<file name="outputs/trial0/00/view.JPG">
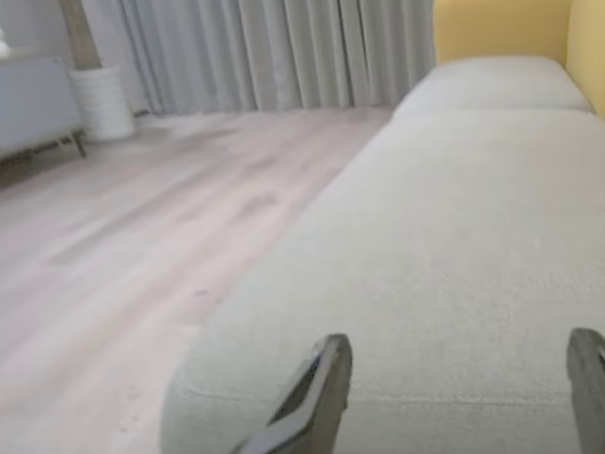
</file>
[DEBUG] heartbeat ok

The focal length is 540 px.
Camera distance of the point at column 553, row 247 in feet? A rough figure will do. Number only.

2

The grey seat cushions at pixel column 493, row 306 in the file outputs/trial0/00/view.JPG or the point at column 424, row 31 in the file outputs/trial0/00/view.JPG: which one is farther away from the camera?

point at column 424, row 31 in the file outputs/trial0/00/view.JPG

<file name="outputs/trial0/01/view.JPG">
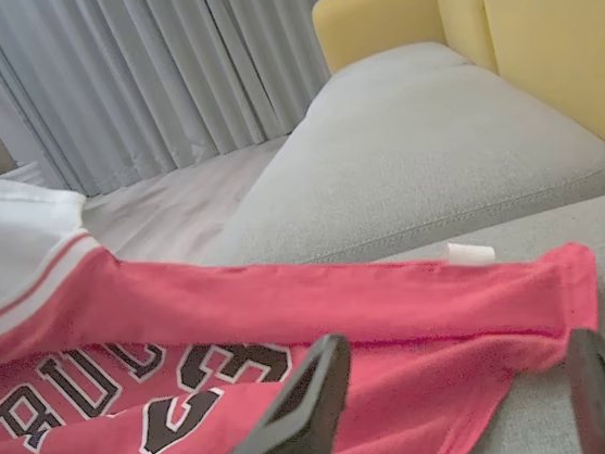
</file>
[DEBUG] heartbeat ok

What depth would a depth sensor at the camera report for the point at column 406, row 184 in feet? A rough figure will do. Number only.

2

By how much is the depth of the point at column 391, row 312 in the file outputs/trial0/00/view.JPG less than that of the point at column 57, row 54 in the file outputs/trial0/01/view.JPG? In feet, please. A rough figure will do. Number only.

11

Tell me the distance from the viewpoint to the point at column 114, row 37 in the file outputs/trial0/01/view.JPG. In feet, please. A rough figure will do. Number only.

12

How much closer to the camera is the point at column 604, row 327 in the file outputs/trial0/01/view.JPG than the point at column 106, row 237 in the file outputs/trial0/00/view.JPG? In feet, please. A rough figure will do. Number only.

6

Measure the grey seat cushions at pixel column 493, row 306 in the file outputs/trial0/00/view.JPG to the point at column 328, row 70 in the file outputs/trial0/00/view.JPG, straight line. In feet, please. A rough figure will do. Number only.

11

